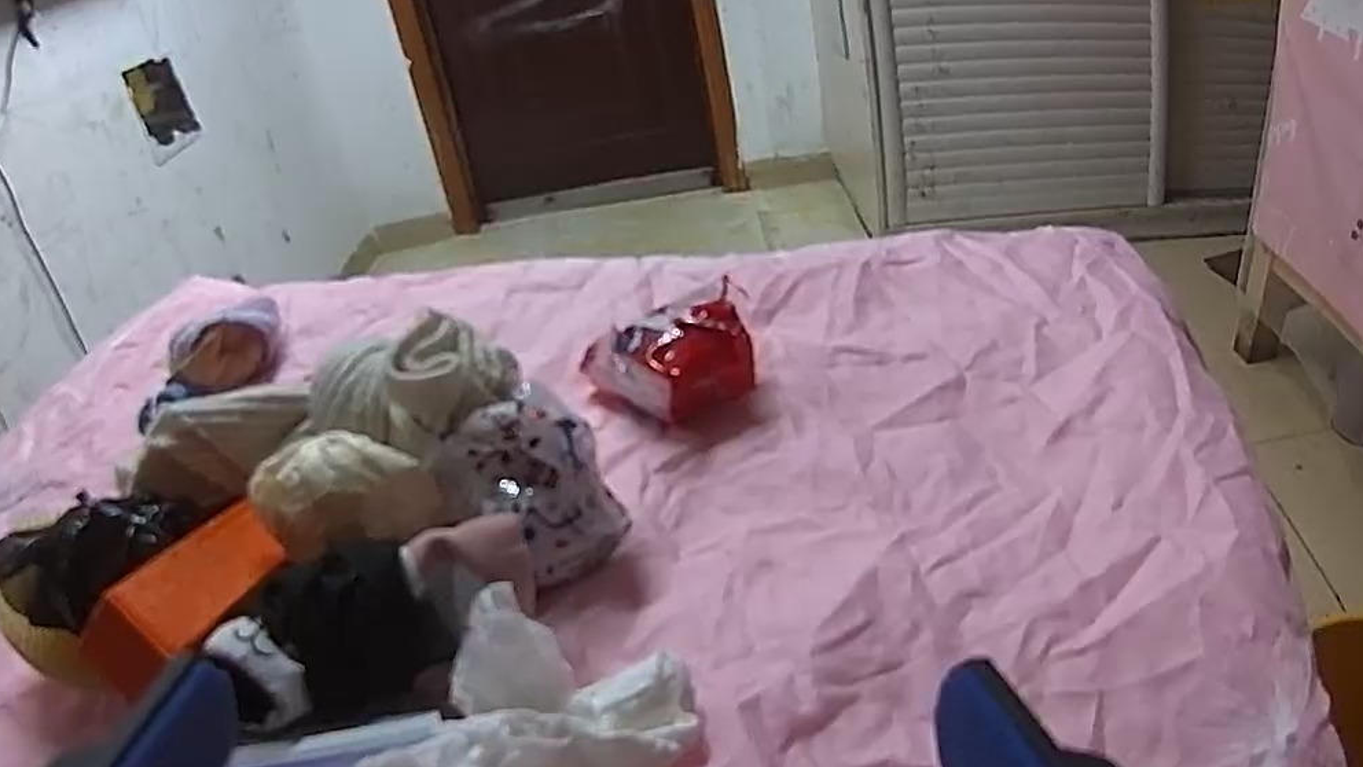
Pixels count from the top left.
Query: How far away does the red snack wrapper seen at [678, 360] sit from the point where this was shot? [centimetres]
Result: Around 27.8 cm.
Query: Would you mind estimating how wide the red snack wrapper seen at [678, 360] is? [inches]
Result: Roughly 2.1 in.
